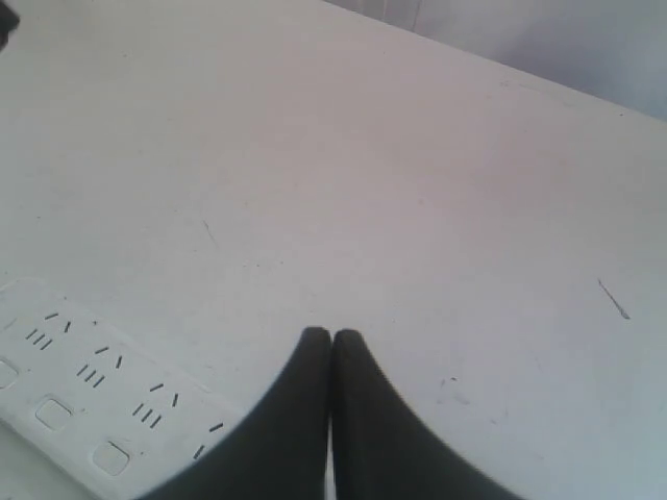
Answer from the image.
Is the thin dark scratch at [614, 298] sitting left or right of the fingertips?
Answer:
Right
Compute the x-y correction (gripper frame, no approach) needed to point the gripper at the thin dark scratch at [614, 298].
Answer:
19.5 centimeters right and 9.7 centimeters down
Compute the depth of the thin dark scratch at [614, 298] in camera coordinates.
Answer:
Approx. 35.3 centimeters
